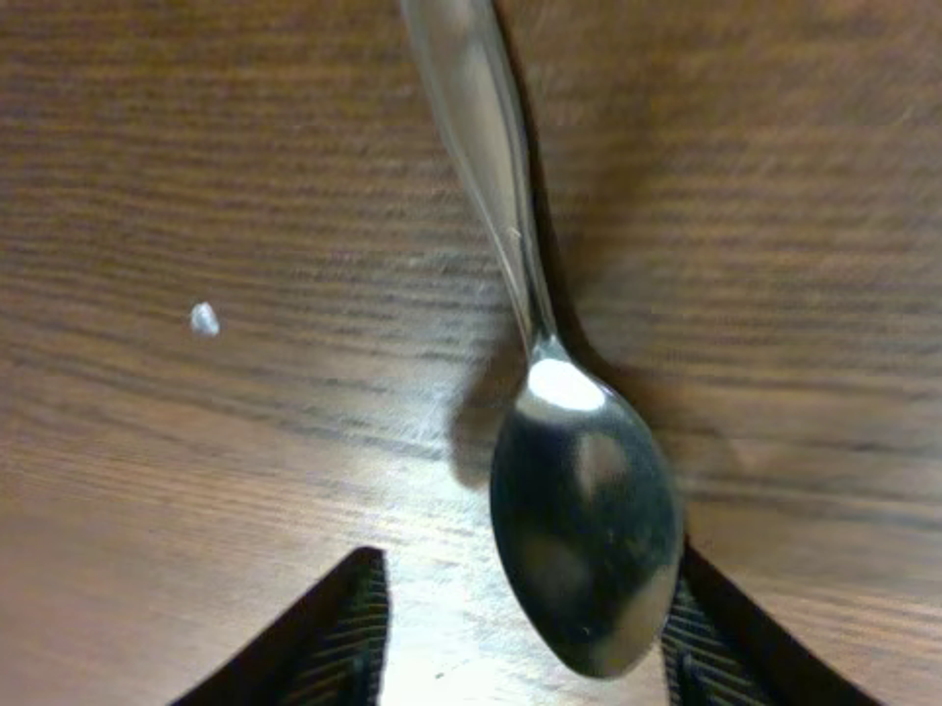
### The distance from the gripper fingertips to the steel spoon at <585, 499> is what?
About 2.0 centimetres

